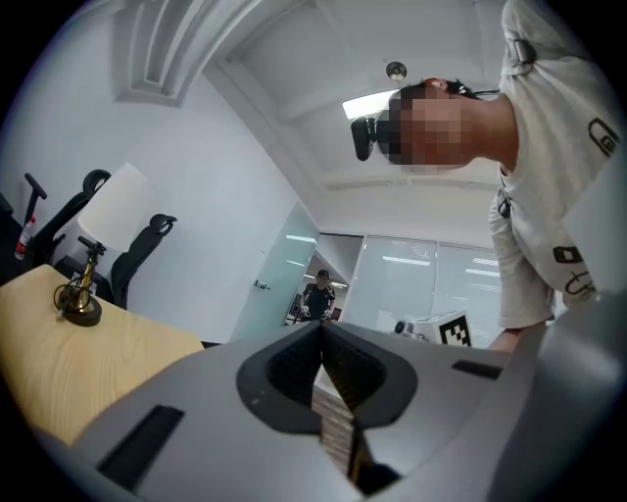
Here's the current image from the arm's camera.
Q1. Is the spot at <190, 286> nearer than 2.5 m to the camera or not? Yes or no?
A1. Yes.

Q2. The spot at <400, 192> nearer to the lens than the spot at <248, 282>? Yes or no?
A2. No.

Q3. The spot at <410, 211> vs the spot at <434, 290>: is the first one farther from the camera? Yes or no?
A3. Yes.

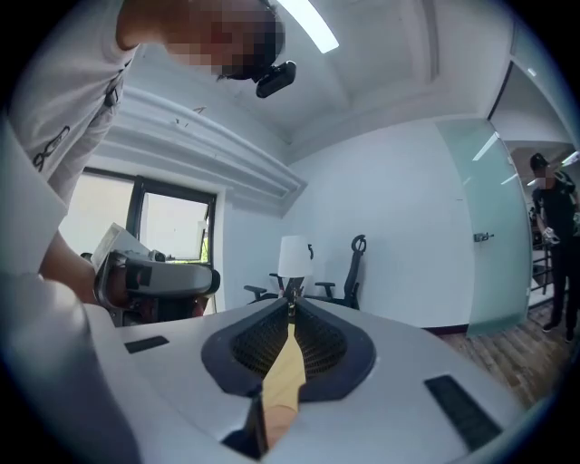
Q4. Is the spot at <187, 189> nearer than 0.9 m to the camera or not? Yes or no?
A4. No.

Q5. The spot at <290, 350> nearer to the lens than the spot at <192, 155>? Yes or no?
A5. Yes.

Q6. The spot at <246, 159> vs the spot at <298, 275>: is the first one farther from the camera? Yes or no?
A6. Yes.

